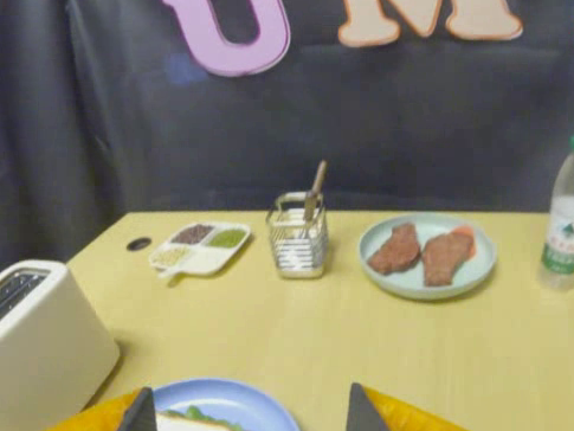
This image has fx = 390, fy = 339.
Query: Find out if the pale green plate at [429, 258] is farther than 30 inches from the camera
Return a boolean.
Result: False
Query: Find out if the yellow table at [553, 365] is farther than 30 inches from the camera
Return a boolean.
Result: False
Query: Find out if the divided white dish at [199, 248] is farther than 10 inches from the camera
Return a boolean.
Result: True
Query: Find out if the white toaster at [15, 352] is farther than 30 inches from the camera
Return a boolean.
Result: False
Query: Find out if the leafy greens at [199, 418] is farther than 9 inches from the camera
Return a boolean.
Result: True
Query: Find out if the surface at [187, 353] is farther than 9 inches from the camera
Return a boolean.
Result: True
